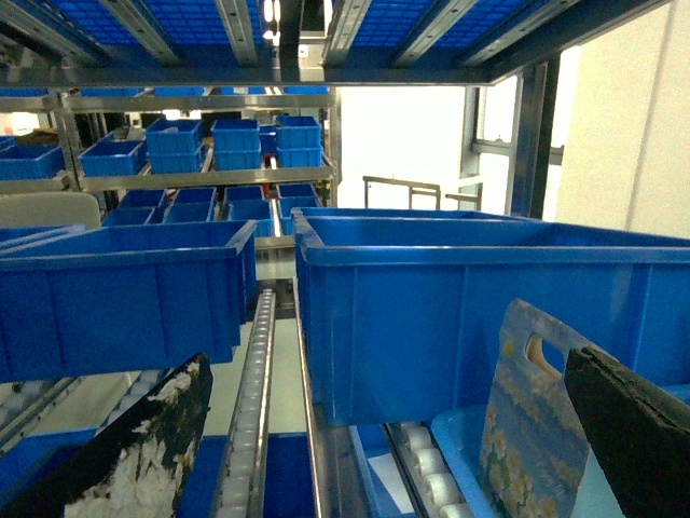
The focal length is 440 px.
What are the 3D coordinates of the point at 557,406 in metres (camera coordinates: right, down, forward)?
(0.117, 0.082, 0.254)

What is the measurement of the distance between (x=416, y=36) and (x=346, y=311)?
0.59 metres

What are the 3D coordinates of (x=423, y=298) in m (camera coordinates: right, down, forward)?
(0.057, 0.027, 0.382)

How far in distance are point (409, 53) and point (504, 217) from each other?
366 millimetres

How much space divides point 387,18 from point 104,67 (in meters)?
0.54

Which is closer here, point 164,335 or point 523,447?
point 523,447

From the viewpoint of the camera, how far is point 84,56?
76.8 centimetres

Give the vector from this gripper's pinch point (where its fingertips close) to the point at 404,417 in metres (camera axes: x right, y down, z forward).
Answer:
(0.035, 0.118, 0.308)

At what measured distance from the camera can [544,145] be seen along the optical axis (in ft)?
2.86

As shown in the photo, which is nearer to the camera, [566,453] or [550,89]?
[566,453]

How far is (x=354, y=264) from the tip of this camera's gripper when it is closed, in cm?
25.9

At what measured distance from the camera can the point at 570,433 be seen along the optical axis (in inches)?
9.40

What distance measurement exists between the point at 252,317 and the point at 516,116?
0.68 m

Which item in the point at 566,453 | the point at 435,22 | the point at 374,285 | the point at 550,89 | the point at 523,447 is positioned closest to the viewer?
the point at 566,453

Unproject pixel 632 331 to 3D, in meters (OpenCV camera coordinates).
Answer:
(0.274, 0.065, 0.433)

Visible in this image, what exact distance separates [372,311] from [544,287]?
163 millimetres

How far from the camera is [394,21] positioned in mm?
747

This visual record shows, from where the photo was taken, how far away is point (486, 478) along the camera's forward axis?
336mm

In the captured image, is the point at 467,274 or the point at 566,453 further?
the point at 467,274

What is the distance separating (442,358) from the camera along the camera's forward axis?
1.310 feet

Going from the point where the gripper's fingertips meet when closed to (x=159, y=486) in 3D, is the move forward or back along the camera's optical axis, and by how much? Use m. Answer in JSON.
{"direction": "back", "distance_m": 0.023}

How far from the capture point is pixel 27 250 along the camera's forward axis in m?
0.66

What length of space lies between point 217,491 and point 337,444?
11.1 centimetres

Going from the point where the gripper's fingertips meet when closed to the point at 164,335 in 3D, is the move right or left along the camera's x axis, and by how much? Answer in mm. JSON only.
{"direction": "left", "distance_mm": 273}

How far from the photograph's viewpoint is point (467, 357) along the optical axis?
40.4 centimetres

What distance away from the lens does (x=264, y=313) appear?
850 millimetres

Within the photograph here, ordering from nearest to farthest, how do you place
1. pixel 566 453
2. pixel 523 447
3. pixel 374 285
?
pixel 566 453, pixel 523 447, pixel 374 285
